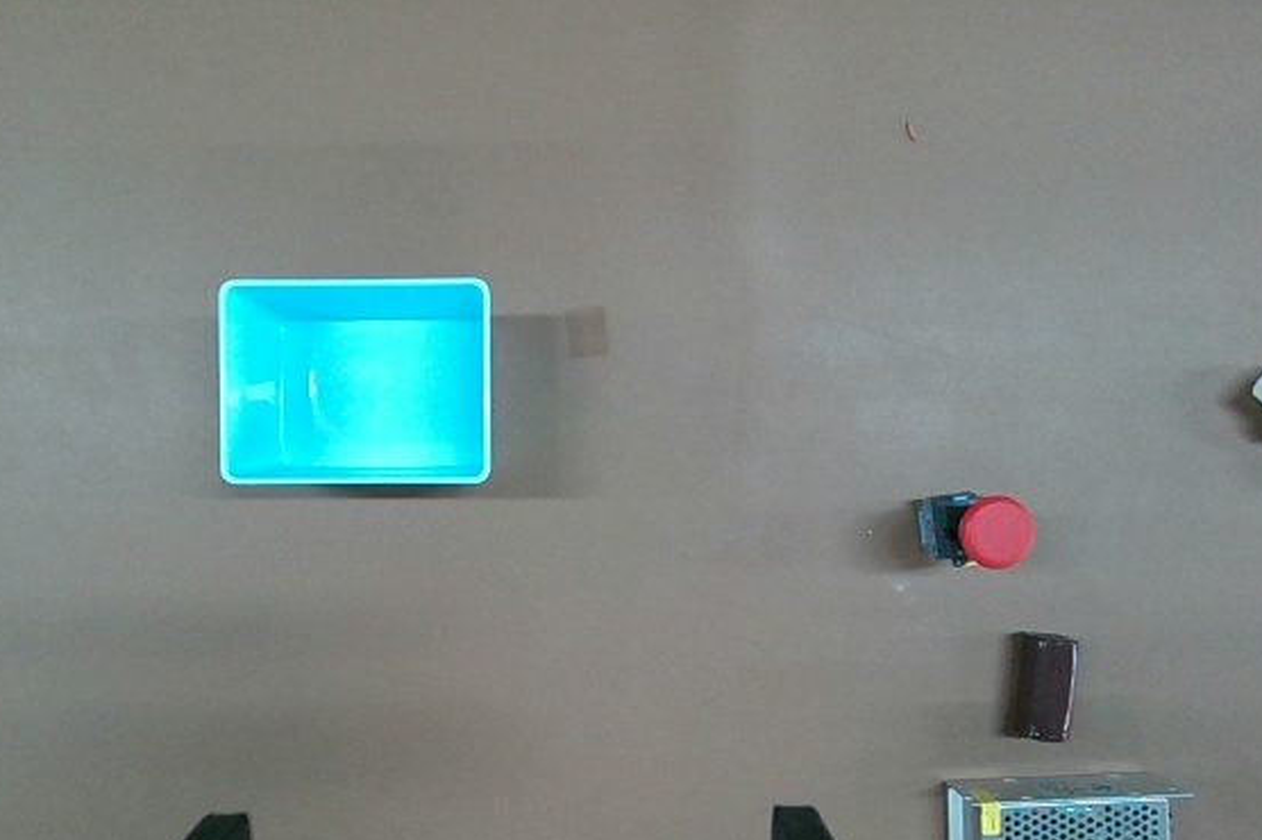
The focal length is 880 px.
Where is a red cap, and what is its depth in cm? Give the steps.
Pixel: (997, 532)
Edges: (958, 532), (1033, 532)
Apparent span = 1033 − 958 = 75 px
True span ≈ 3.9 cm
Distance = focal length × true span / apparent span = 880 × 3.9 / 75 = 45.8 cm
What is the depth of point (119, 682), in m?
0.538
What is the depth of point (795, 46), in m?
0.527
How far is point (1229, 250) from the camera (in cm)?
52.8
